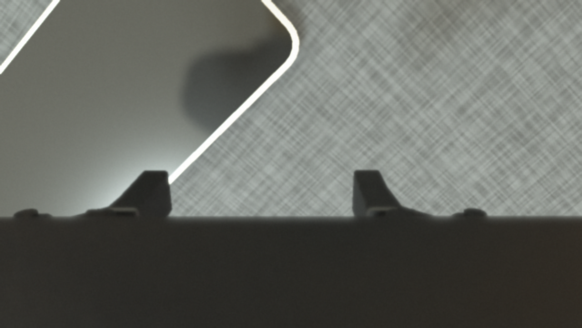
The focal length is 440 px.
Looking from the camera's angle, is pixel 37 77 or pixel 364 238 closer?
pixel 364 238

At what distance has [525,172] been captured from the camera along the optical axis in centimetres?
18.0

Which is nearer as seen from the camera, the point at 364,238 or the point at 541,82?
the point at 364,238

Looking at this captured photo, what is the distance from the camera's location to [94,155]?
17.1 cm

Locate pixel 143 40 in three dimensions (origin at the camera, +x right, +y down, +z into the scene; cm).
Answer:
(-5.3, -4.4, 15.7)

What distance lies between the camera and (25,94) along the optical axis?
16.4 centimetres

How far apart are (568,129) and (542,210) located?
3.6 centimetres

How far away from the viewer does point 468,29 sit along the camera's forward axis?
0.162 metres

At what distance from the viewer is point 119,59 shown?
0.159 m

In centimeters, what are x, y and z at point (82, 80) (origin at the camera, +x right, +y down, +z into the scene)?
(-7.7, -3.1, 16.2)

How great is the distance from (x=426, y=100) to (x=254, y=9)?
0.075 metres

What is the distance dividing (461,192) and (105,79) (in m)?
0.149

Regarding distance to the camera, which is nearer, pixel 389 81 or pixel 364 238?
pixel 364 238

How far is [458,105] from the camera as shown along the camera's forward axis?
17.1 cm

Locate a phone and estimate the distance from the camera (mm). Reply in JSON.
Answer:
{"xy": [127, 93], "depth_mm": 163}

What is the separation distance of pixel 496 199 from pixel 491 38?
66 millimetres

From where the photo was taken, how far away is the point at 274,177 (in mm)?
182

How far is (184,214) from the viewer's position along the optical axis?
0.188m
